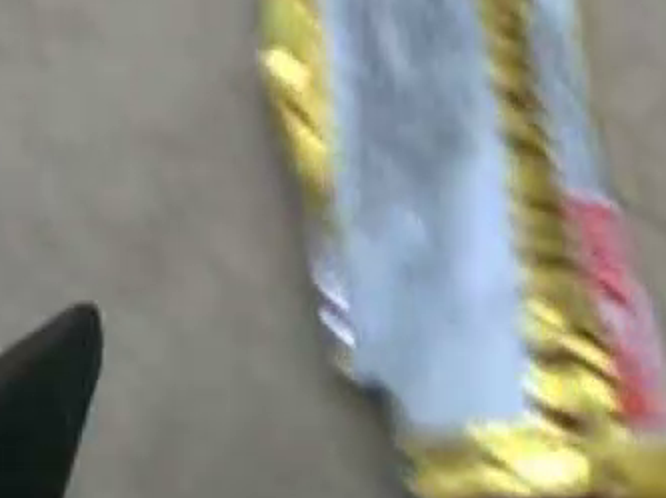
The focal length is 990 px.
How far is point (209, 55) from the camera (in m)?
0.194
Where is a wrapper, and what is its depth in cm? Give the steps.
Position in the image: (457, 129)
Opposite edges: (280, 139), (585, 65)
Size in the image = sqrt((585 - 280)**2 + (139 - 65)**2) = 314 px
Actual size ~ 5.9 cm
Depth = focal length * actual size / size in the image = 990 * 5.9 / 314 = 18.6 cm
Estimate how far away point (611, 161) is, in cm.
18.7
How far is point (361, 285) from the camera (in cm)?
16.2
